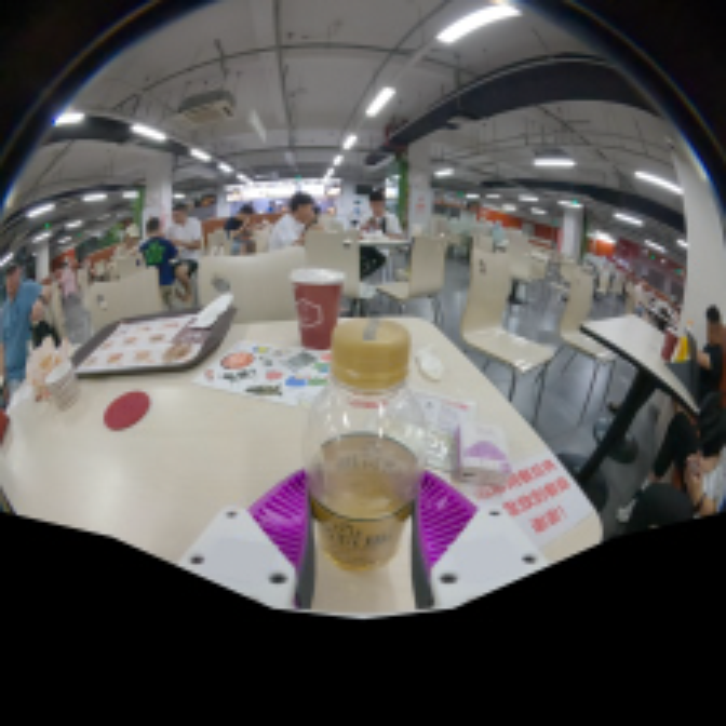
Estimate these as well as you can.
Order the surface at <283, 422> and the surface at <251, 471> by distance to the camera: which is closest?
The surface at <251, 471>.

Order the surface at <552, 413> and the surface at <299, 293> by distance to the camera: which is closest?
The surface at <299, 293>.

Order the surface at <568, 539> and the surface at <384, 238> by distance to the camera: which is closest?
The surface at <568, 539>.

